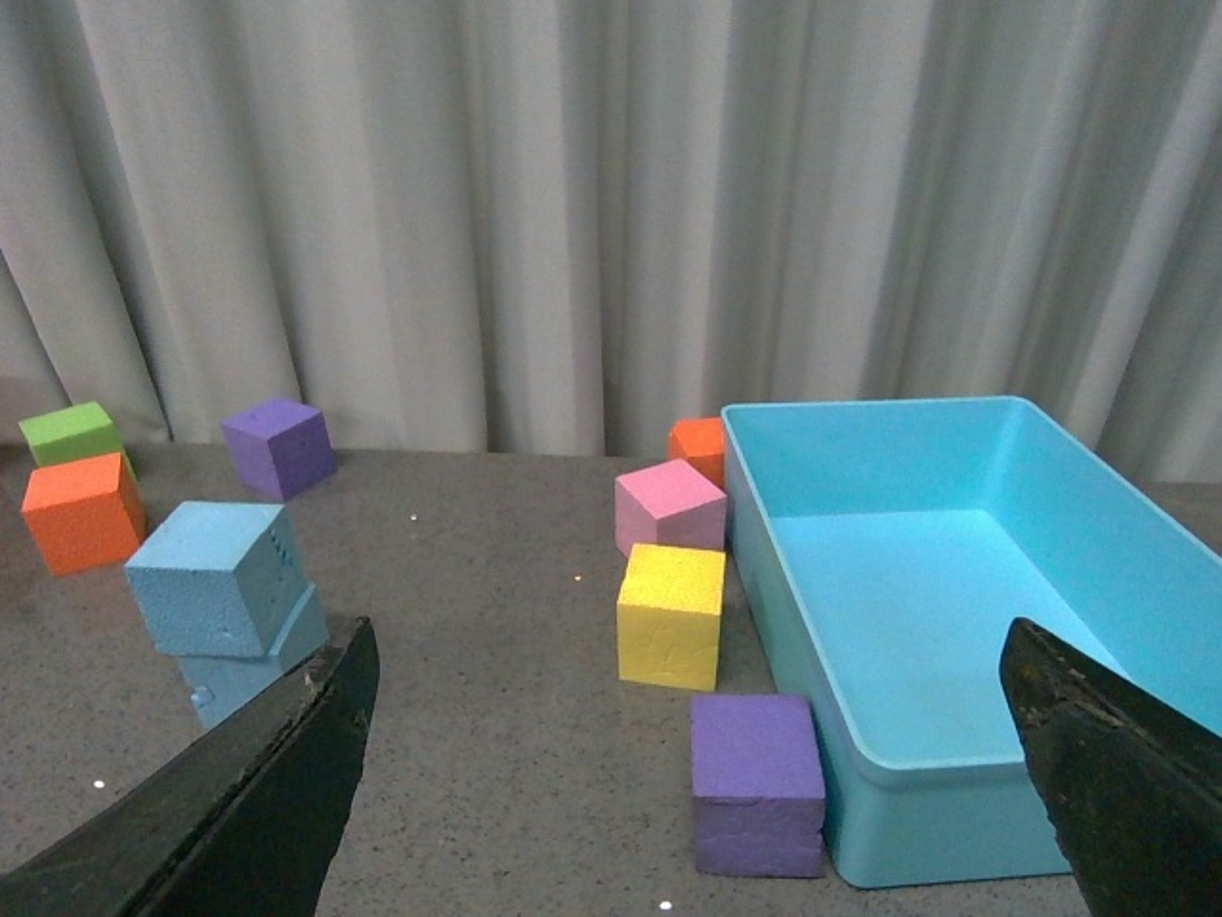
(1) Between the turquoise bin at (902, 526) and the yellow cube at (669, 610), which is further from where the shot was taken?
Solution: The turquoise bin.
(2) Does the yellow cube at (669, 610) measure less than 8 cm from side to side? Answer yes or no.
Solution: Yes.
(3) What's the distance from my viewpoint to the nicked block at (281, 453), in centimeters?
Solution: Approx. 62.7 cm.
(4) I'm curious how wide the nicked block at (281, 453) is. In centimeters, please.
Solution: Approx. 8.4 cm.
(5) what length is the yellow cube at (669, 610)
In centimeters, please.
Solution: Approx. 8.2 cm.
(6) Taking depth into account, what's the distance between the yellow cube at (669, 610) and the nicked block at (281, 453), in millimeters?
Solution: Approx. 376 mm.
